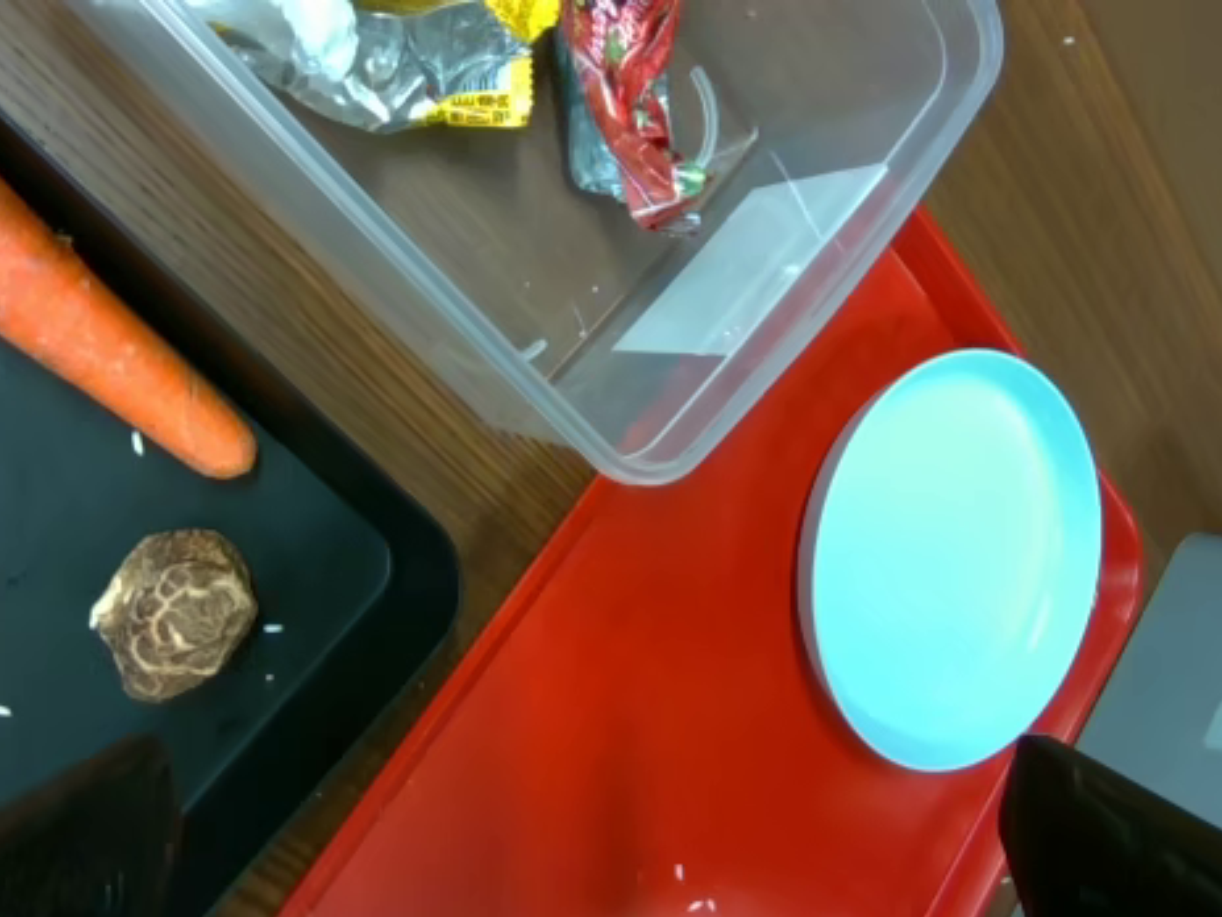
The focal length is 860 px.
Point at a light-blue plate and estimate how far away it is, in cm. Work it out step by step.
Pixel: (954, 528)
Opposite edges: (949, 354), (949, 768)
Size in the image = 768 - 354 = 414 px
Actual size ≈ 18.4 cm
Depth = focal length · actual size / size in the image = 860 · 18.4 / 414 = 38.2 cm
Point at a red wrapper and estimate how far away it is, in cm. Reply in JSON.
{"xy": [614, 77], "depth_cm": 28.1}
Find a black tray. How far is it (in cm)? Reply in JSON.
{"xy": [6, 552], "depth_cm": 22.4}
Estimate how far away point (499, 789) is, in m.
0.296
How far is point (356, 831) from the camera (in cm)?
27.0
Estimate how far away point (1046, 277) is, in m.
0.419
